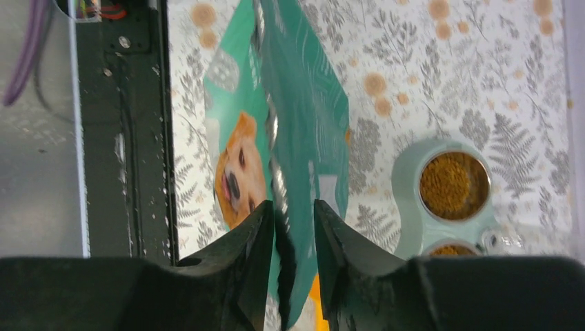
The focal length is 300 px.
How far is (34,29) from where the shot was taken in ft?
1.48

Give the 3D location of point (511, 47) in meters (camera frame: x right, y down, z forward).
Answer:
(0.393, -0.221, 0.536)

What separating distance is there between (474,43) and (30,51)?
73.0 cm

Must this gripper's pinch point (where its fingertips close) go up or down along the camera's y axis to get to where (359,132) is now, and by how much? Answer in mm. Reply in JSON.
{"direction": "up", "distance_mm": 80}

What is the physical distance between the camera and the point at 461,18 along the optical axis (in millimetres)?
526

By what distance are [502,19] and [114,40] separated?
665 mm

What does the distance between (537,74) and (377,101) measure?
0.31 m

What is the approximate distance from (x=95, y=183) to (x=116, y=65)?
0.608ft

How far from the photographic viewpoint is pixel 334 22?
501mm

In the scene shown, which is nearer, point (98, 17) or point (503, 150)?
point (98, 17)

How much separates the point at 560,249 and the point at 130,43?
827 mm

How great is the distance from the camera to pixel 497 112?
53.2 centimetres

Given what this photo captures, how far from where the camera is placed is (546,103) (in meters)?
0.54

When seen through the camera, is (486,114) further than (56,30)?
Yes

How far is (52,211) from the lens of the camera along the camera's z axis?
451 millimetres

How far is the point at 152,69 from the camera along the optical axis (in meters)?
0.47

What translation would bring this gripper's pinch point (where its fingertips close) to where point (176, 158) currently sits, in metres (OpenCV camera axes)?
(-0.188, -0.035, 0.323)

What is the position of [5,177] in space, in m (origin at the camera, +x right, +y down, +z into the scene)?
(-0.436, 0.013, 0.445)

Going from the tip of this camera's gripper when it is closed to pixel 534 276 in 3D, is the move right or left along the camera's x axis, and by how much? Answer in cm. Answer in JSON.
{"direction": "right", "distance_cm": 2.7}

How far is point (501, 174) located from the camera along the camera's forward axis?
0.53 meters

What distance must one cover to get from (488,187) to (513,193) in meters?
0.11

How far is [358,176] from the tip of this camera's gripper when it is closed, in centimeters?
37.1

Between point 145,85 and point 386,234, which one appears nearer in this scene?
point 145,85

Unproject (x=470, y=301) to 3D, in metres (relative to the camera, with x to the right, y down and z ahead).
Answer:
(0.018, 0.014, 0.031)

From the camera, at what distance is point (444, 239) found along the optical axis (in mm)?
463
